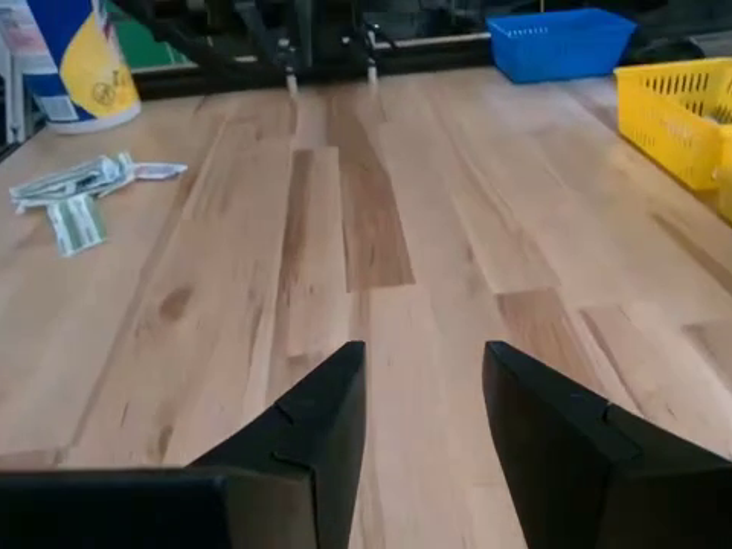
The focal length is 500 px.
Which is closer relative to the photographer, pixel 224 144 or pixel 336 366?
pixel 336 366

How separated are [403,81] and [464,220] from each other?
0.356m

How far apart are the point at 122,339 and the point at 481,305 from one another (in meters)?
0.213

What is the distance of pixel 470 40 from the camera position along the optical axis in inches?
27.93

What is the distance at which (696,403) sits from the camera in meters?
0.222

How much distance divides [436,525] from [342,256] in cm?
19.4

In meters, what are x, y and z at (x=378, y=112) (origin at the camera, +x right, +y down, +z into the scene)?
(0.016, -0.185, 0.565)

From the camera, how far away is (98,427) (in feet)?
0.809

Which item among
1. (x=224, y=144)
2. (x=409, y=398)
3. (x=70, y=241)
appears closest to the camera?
(x=409, y=398)

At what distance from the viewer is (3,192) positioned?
479mm

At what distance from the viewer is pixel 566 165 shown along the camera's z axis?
423mm

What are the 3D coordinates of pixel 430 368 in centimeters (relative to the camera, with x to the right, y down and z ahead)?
(3.4, 4.9, 25.7)

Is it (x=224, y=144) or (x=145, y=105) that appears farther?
(x=145, y=105)

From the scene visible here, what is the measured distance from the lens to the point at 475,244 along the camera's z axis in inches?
13.44

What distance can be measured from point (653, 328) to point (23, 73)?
2.156 feet

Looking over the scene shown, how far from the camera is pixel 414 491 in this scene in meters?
0.203

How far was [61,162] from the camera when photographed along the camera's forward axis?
52.6 cm
